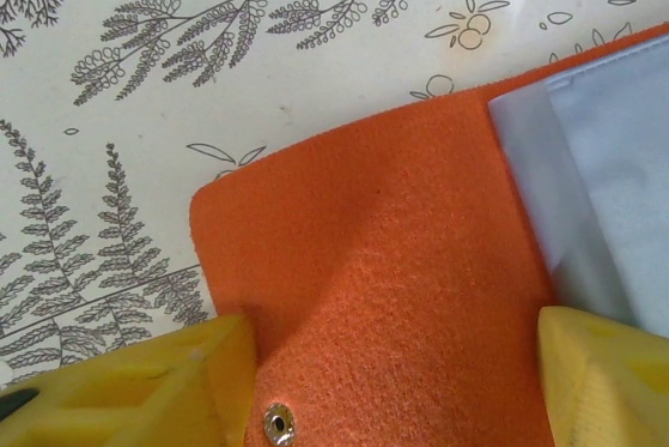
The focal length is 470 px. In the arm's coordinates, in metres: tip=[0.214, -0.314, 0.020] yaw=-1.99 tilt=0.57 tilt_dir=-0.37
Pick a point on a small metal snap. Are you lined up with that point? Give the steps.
Small metal snap: at (278, 420)
Where the gripper would land: (396, 334)
Error right in the picture ~ -0.024 m
Error up in the picture ~ -0.016 m
Picture right, in the arm's axes = (cos(yaw), sin(yaw)) = (cos(-1.99), sin(-1.99)) = (-0.407, -0.913)
Picture up, in the arm's axes = (-sin(yaw), cos(yaw)) = (0.913, -0.407)
Move = error right * picture right + error up * picture up = -0.024 * (-0.407, -0.913) + (-0.016) * (0.913, -0.407) = (-0.005, 0.028) m
New position = tip + move = (0.214, -0.314) + (-0.005, 0.028) = (0.209, -0.286) m
Distance to move = sqrt((-0.005)**2 + 0.028**2) = 0.028 m
Lined up (within 0.02 m)? 0.028 >= 0.02, so no
